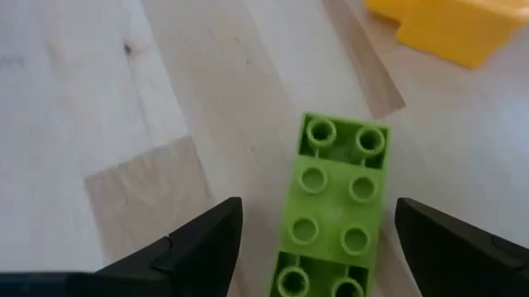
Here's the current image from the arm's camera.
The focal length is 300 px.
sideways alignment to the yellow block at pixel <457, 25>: 5 centimetres right.
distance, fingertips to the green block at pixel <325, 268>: 2 centimetres.
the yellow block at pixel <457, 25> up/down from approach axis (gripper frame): 7 centimetres up.
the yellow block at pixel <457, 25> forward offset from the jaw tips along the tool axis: 3 centimetres.
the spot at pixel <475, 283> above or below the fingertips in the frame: Below.
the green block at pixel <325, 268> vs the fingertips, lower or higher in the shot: Lower.
